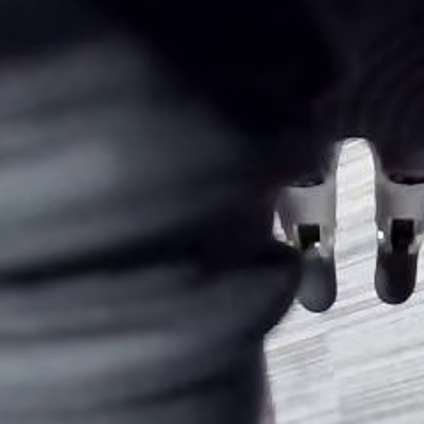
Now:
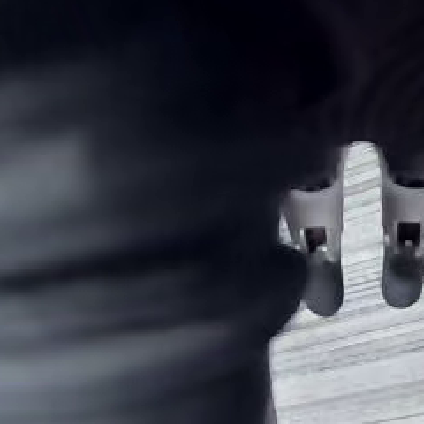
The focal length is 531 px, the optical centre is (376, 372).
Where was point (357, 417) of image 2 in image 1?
out of view
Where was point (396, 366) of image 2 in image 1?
out of view
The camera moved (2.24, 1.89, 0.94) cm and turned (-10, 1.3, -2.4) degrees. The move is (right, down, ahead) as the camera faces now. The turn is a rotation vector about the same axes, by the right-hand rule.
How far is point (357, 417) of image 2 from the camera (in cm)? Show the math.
Same point in image 1: out of view, so can't triangulate
Depth ≈ 64.9 cm
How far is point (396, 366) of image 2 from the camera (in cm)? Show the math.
Same point in image 1: out of view, so can't triangulate
Depth ≈ 63.1 cm
